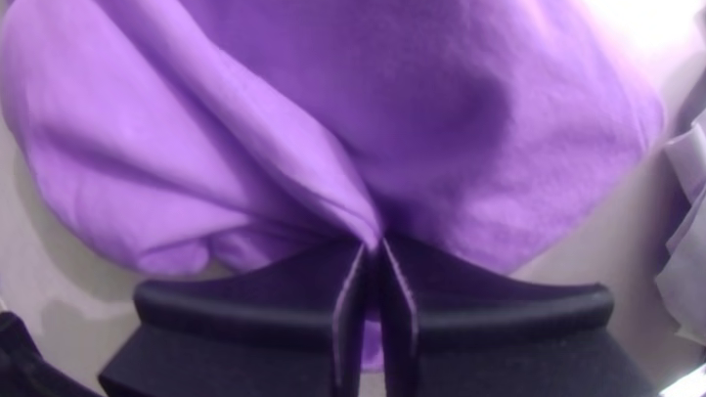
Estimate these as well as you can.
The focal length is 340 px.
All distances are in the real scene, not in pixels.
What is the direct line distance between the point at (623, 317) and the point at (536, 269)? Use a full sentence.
The point at (623, 317) and the point at (536, 269) are 7.3 cm apart.
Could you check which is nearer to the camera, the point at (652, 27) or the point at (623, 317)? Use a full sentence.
Comparing how far the point at (652, 27) and the point at (623, 317) are from the camera, the nearer is the point at (652, 27).
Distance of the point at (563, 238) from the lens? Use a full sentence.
By my estimate, the point at (563, 238) is 12.4 cm from the camera.
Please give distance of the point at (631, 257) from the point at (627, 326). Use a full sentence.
Going straight from the point at (631, 257) to the point at (627, 326) covers 4.5 cm.
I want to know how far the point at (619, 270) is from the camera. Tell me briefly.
The depth of the point at (619, 270) is 12.4 cm.
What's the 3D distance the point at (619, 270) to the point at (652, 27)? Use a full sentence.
The point at (619, 270) and the point at (652, 27) sit about 12.3 cm from each other.
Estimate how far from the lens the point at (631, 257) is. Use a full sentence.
The distance from the camera to the point at (631, 257) is 12.2 cm.
